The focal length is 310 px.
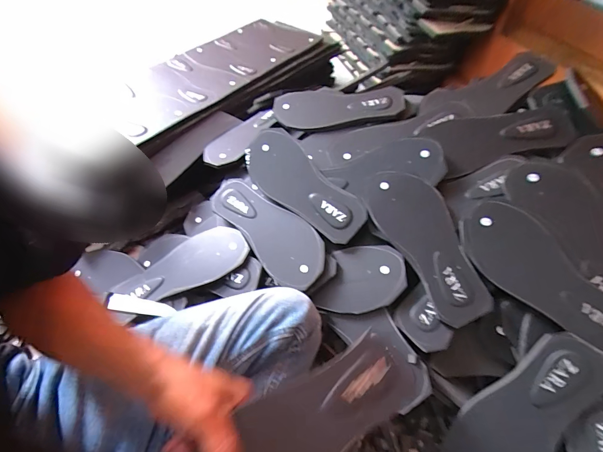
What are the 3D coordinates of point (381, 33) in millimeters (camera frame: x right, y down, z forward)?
(233, -557, 910)

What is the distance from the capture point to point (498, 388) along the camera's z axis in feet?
1.349

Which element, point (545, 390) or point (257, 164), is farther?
point (257, 164)

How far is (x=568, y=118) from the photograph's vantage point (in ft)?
1.651

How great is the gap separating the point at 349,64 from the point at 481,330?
0.954m

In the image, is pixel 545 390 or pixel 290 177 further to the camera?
pixel 290 177

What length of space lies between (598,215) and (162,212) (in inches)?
28.96

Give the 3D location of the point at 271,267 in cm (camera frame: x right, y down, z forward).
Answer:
(-4.8, 6.7, 51.1)

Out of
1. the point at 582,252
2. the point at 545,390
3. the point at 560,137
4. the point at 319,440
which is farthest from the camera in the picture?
the point at 560,137

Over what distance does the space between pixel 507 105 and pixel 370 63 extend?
59.3 cm

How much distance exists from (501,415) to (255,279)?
1.261 ft

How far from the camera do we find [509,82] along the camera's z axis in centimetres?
55.1

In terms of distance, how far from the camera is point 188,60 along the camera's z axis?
0.860 m

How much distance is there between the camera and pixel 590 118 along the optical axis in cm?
50.6

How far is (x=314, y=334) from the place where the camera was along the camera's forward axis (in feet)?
1.410

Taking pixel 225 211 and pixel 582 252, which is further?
pixel 225 211

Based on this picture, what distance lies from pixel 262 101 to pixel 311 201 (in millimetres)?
328

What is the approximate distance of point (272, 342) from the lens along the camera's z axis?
390mm

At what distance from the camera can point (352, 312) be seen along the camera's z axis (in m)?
0.477

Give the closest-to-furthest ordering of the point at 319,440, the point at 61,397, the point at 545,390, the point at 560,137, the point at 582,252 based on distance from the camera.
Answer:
the point at 319,440, the point at 61,397, the point at 545,390, the point at 582,252, the point at 560,137

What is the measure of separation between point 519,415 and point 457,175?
0.340 metres

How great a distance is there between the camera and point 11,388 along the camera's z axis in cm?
34.3

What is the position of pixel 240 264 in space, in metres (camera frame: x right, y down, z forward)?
(-0.102, 0.063, 0.523)
